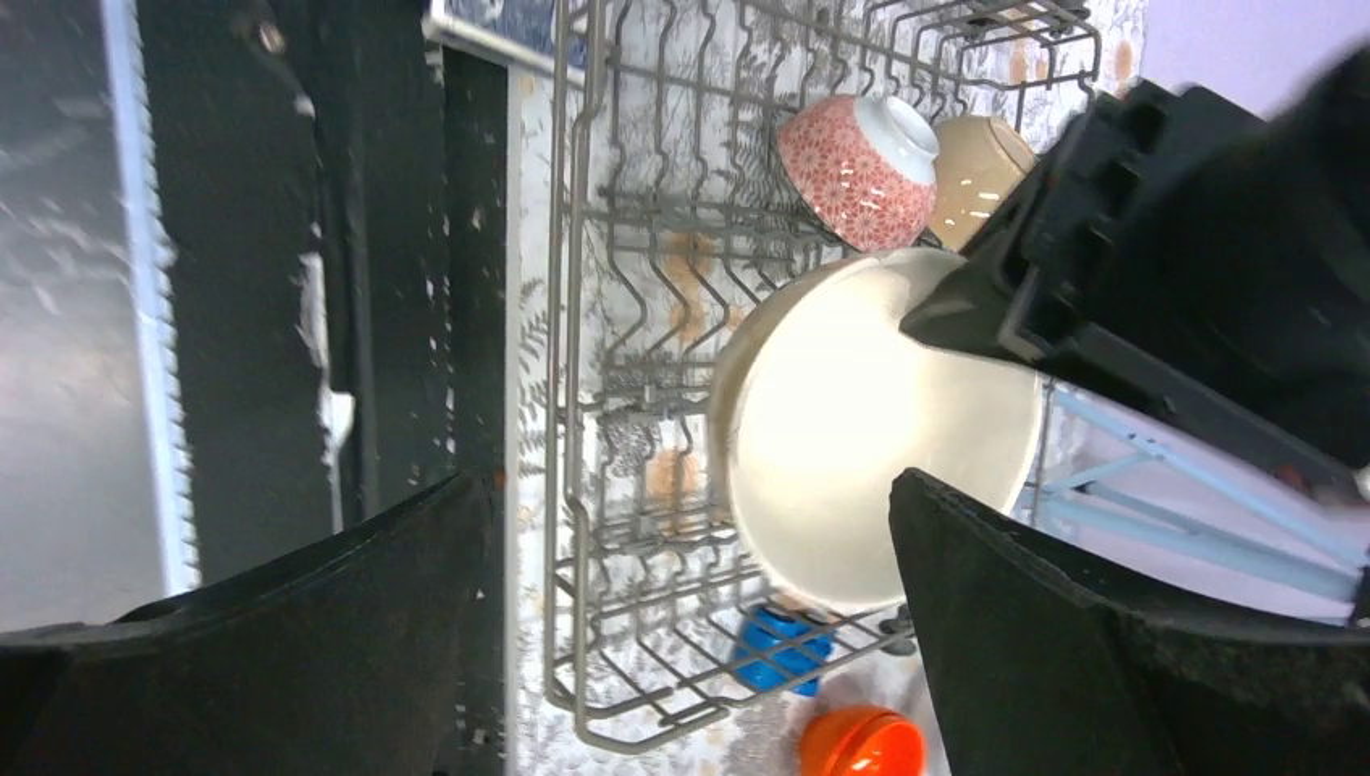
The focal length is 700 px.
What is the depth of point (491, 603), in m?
0.406
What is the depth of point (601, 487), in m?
0.435
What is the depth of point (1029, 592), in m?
0.086
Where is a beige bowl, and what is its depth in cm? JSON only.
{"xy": [983, 162], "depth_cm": 46.8}
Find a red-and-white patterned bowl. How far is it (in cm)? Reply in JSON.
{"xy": [858, 141], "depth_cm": 40.4}
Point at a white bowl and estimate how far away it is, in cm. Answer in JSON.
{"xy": [844, 404], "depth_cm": 26.9}
